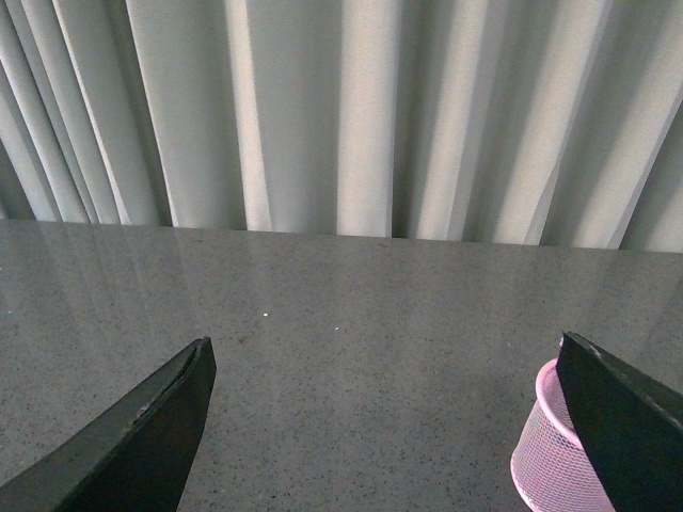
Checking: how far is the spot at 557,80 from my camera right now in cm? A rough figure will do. Approximately 54 cm
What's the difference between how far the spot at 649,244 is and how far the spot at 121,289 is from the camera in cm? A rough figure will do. Approximately 13 cm
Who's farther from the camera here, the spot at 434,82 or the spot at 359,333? The spot at 434,82
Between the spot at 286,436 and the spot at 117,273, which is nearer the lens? The spot at 286,436
